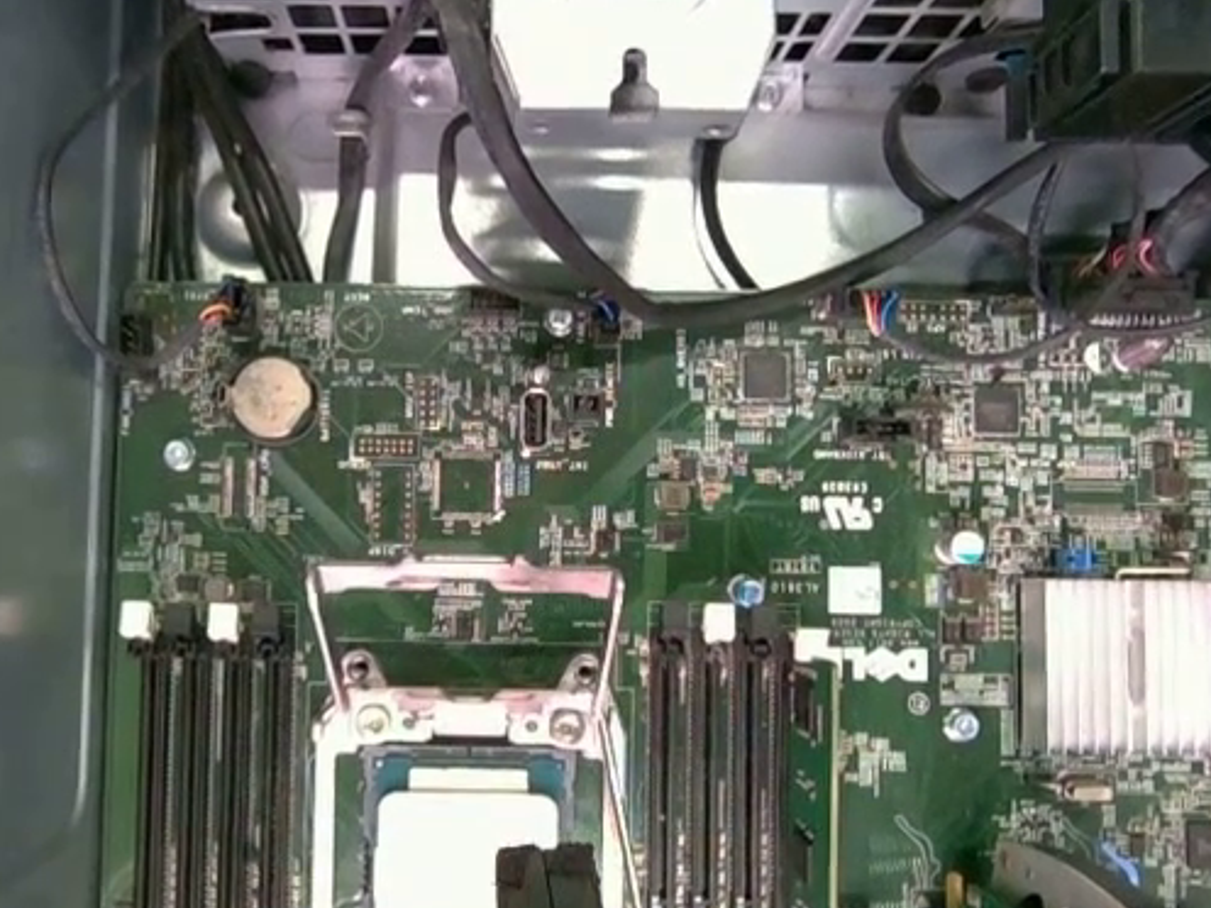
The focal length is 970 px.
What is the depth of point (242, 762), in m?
0.235
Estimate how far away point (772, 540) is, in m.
0.242
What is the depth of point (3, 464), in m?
0.196
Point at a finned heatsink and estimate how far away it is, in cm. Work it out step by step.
Pixel: (1124, 667)
Endpoints: (1125, 582), (1125, 757)
Size in pixels = 757 - 582 = 175 px
Actual size ≈ 4.2 cm
Distance from the camera = focal length * actual size / size in pixels = 970 * 4.2 / 175 = 23.3 cm
